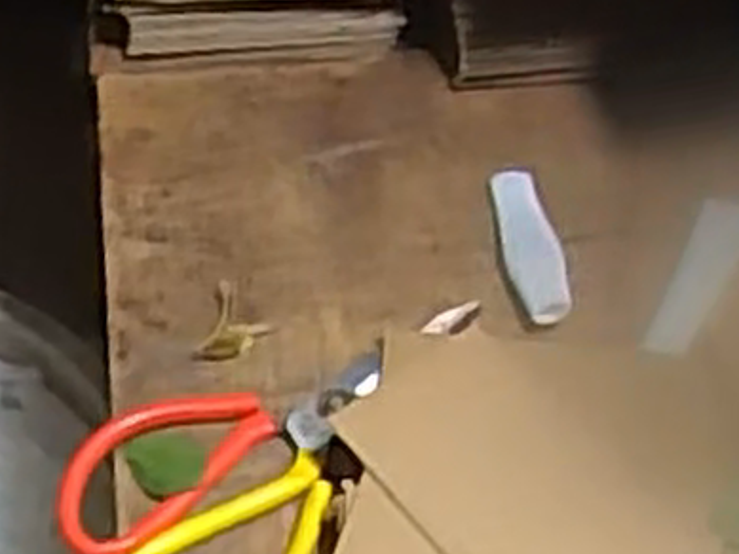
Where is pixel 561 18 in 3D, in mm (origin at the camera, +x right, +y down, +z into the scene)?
(94, -127, 728)

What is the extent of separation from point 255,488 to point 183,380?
68mm

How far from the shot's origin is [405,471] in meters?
0.592

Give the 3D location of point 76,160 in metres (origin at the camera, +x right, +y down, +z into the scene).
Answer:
(-0.337, -0.135, 1.706)

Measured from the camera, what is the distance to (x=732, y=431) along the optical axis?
2.106 ft

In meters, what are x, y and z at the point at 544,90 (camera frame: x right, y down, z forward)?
(0.089, -0.096, 0.763)

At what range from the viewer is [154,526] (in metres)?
0.613

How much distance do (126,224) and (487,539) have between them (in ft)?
0.807

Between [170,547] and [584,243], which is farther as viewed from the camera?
[584,243]

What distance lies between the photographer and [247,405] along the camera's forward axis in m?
0.648

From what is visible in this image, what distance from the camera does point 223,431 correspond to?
0.645m

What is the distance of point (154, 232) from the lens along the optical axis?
0.712 m

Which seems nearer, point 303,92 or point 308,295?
point 308,295

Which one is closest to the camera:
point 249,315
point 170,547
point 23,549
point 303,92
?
point 170,547

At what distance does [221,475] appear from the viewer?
0.632m

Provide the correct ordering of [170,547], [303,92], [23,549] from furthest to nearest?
[23,549] → [303,92] → [170,547]

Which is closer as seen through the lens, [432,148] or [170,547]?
[170,547]

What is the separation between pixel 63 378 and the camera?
1181 millimetres

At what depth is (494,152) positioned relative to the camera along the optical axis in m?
0.736

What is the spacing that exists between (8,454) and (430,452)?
63.8 cm

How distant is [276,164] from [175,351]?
11.1 centimetres

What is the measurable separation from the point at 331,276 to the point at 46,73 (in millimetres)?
1184

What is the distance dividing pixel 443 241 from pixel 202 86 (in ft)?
0.509
